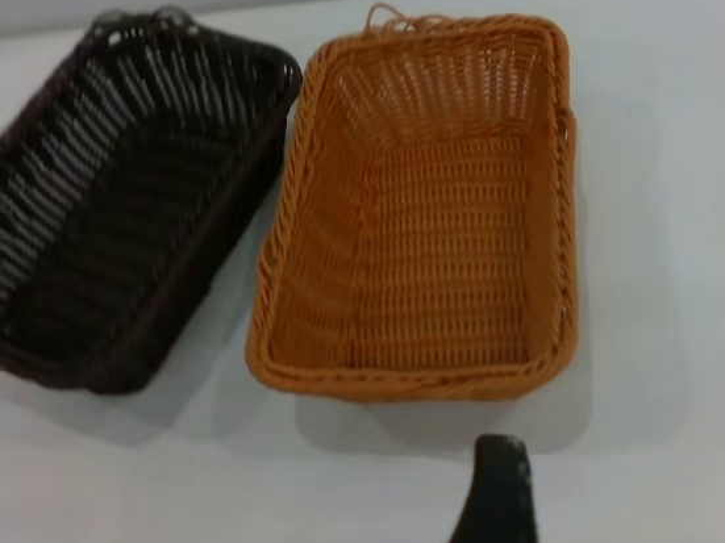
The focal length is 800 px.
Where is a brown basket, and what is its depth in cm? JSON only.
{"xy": [416, 268], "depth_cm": 58.9}
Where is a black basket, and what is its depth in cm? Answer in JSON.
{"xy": [141, 159], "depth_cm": 71.7}
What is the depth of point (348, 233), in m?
0.603
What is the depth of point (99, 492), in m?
0.547
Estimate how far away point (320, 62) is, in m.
0.602
